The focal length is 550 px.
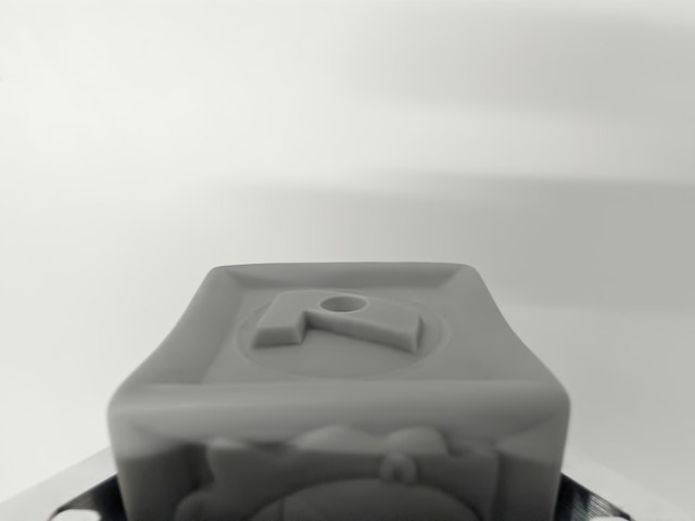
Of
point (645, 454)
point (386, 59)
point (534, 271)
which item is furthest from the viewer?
point (645, 454)

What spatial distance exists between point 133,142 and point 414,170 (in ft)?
0.396

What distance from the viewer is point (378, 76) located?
22.8cm

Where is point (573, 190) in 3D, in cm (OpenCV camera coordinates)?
(9.5, -3.1, 24.0)

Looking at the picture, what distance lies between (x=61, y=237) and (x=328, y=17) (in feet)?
0.494

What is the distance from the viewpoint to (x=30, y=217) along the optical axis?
0.801 feet

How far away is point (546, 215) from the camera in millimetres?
243

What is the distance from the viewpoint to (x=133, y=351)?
0.262 meters

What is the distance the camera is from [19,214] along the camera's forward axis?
0.244 meters

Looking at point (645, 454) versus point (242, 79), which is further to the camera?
point (645, 454)

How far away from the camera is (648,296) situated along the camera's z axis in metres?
0.254

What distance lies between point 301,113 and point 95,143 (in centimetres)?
8.9

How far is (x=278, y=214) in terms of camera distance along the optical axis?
244 mm

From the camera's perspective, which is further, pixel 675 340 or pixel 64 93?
pixel 675 340

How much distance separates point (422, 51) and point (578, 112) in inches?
2.75

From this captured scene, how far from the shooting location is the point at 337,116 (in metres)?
0.232

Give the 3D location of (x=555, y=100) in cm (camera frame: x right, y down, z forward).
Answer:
(8.3, -6.7, 23.0)

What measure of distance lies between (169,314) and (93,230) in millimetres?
50

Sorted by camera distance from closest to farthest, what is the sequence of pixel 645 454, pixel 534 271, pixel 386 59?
pixel 386 59 → pixel 534 271 → pixel 645 454

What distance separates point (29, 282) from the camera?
9.95 inches

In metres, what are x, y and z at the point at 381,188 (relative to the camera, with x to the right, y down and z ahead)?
(0.012, -0.032, 0.241)

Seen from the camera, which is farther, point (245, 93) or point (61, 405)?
point (61, 405)

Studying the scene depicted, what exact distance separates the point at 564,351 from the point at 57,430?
25.0cm
